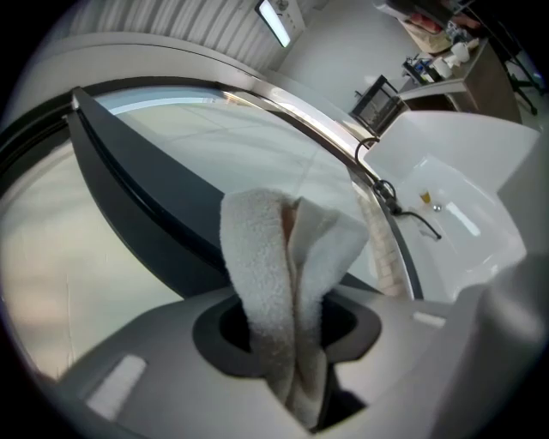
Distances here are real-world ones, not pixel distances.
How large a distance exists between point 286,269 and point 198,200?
0.100 m

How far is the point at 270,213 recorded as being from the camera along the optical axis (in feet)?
0.258

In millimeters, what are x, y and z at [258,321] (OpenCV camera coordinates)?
(-12, 62, 63)

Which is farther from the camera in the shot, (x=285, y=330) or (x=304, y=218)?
(x=304, y=218)

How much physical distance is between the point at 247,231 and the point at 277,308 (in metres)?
0.047

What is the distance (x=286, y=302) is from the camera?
6.5cm

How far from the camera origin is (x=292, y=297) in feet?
0.225

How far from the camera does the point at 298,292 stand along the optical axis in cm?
7.2

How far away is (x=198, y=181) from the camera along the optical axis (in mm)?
125

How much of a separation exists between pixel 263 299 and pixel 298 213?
60 mm

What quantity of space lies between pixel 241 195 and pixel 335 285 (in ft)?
0.282

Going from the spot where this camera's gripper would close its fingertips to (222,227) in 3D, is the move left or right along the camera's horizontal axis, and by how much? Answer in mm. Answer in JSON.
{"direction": "left", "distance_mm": 42}

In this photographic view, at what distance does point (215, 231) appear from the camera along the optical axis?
10.6cm

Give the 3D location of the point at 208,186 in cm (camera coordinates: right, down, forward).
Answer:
(-8.1, -3.4, 13.4)

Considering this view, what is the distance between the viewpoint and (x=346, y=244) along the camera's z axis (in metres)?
0.084

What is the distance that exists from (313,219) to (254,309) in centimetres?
7.0

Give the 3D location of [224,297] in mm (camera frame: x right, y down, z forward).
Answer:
(-33, 49, 68)

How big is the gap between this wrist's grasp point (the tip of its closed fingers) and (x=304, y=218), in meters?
0.056

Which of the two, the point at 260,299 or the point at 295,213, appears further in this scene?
the point at 295,213

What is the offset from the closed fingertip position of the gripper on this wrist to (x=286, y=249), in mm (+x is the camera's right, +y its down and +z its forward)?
(-4, -34, -33)

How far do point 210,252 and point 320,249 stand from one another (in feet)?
0.274

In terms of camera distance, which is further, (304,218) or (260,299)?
(304,218)

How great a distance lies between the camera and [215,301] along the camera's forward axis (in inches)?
2.45

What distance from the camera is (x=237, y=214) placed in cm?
7.6
